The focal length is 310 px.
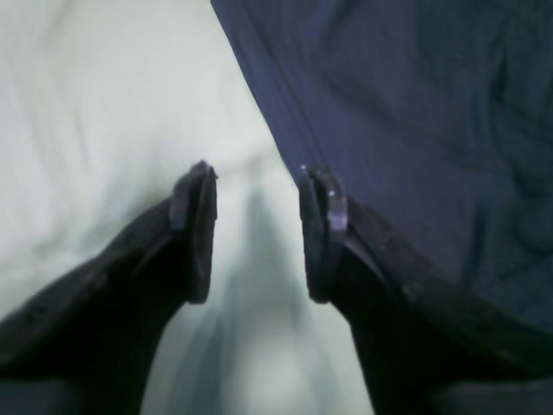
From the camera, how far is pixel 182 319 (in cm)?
17.5

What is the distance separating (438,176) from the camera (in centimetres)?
19.4

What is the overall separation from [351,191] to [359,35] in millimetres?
100

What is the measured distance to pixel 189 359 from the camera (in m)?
0.173

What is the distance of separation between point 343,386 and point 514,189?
0.157 metres

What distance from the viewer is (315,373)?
6.97 inches

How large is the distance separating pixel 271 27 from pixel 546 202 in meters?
0.201

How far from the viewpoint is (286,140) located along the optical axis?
0.190m

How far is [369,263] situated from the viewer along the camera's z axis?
0.071 m

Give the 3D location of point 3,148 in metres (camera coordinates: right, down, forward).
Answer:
(-0.162, -0.035, 0.177)

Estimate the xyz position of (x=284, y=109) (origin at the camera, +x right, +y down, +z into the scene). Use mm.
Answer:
(5, -60, 192)

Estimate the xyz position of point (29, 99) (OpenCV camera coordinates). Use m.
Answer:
(-0.149, -0.065, 0.181)

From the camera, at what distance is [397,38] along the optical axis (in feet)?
0.664

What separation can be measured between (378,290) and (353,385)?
138mm

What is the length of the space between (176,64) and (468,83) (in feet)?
0.600

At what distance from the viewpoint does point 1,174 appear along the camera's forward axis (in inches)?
6.91

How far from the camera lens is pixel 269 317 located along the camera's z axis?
0.585 ft
